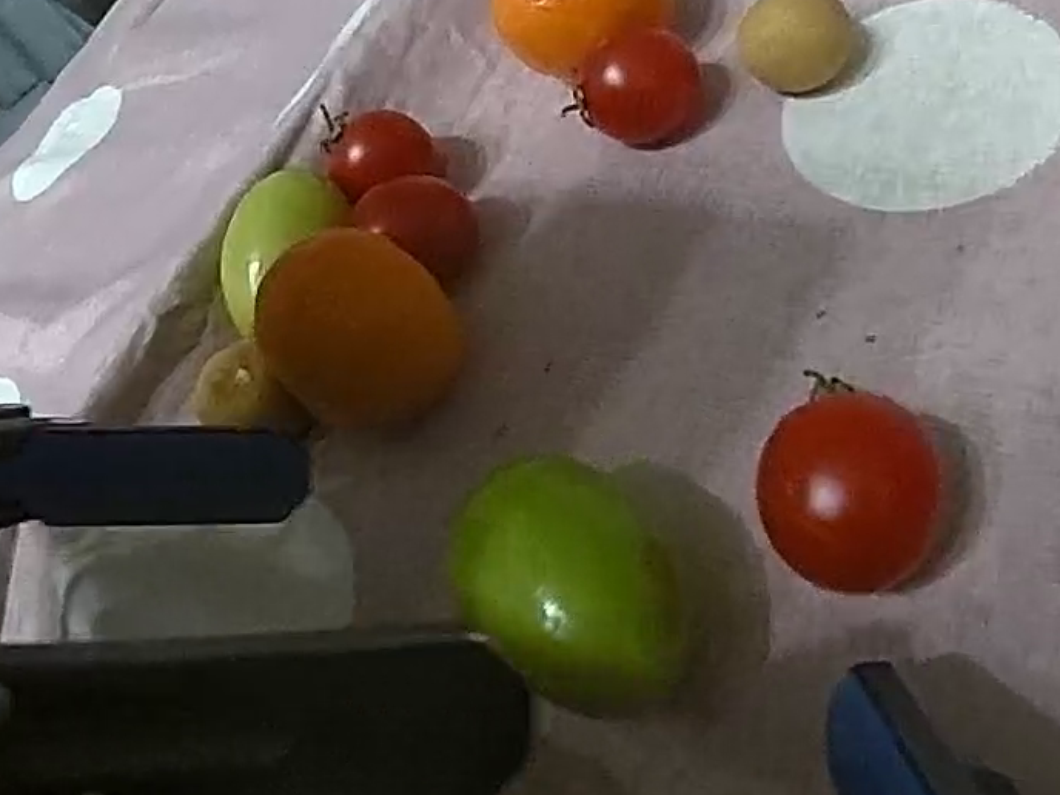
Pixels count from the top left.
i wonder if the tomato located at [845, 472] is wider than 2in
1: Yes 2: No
2
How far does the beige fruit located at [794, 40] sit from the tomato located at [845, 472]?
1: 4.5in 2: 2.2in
1
